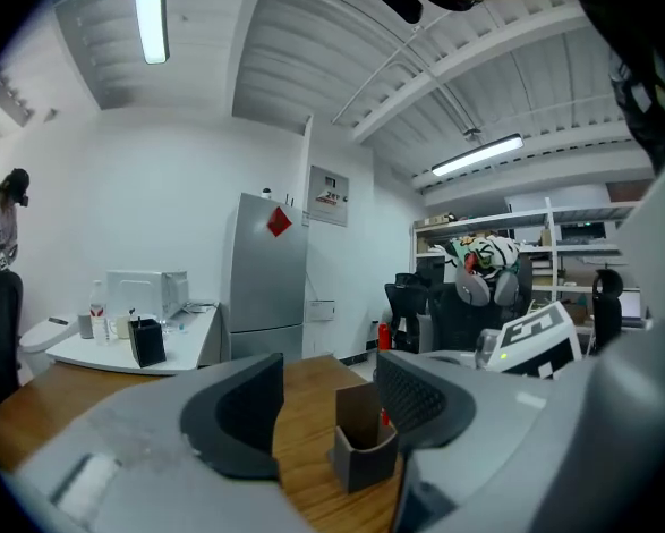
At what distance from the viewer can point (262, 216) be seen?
96.4 centimetres

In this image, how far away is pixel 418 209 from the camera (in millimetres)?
2846

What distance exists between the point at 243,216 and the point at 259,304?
532 millimetres

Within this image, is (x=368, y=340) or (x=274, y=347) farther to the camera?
(x=368, y=340)

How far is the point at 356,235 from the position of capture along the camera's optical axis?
1.823m

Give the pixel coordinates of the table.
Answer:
[301, 426]

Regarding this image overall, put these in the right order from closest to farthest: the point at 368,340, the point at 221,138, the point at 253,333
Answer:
1. the point at 253,333
2. the point at 221,138
3. the point at 368,340

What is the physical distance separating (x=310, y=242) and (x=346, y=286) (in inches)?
23.01

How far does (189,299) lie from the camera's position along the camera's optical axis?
109.6 centimetres

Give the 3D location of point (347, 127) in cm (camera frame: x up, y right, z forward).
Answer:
(171.0, 18.8, 176.1)

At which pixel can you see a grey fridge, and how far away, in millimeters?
[267, 272], 1001 millimeters

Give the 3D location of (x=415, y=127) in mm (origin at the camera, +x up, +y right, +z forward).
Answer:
(1678, 1007, 1617)

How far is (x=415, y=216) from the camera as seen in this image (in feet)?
9.083

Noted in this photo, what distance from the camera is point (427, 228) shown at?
236.2 cm

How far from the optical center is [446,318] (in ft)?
2.465

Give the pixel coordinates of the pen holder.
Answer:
[363, 454]

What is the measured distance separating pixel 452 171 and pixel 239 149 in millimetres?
3083

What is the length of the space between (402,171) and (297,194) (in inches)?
79.45

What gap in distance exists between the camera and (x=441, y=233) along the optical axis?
7.962 ft

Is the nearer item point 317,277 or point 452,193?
point 317,277
